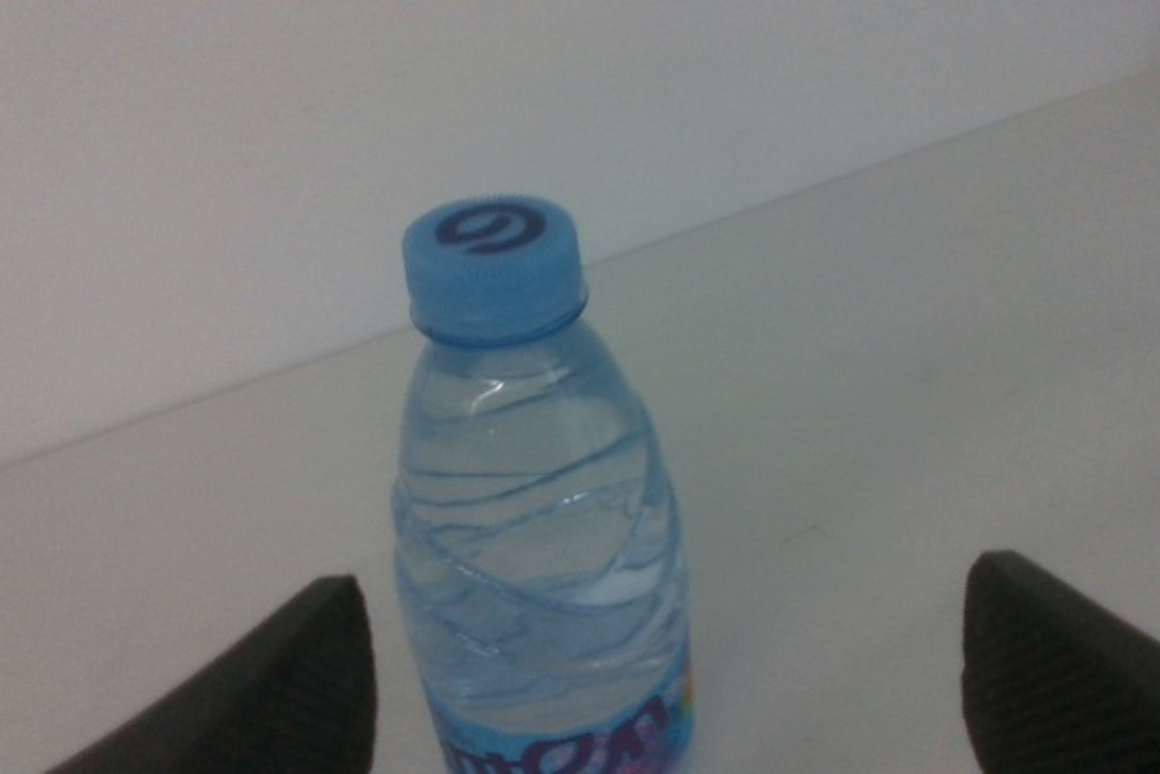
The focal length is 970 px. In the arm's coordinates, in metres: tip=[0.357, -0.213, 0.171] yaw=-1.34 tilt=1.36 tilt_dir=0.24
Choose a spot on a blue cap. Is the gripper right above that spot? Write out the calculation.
Blue cap: at (493, 254)
Where the gripper would land: below the image
Gap right in the image ≈ -0.030 m
Gap up in the image ≈ 0.078 m
Image right, in the arm's axes = (cos(yaw), sin(yaw)) = (cos(-1.34), sin(-1.34)) = (0.229, -0.973)
Image up, in the arm's axes = (-sin(yaw), cos(yaw)) = (0.973, 0.229)
Move = gap right × image right + gap up × image up = -0.030 × (0.229, -0.973) + 0.078 × (0.973, 0.229) = (0.069, 0.047) m
Target = tip + move = (0.357, -0.213) + (0.069, 0.047) = (0.426, -0.166) m
Length of the move = √(0.069² + 0.047²) = 0.083 m
Lined up (within 0.02 m)? 0.083 ≥ 0.02, so no
